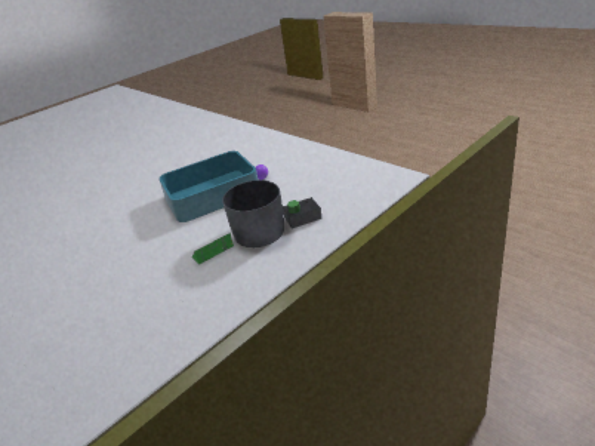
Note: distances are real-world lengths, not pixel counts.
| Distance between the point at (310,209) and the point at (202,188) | 34.5 centimetres |
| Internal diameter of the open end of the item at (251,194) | 11.7 centimetres |
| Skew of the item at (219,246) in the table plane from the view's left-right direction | 37° |
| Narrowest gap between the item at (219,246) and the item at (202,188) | 12.3 centimetres |
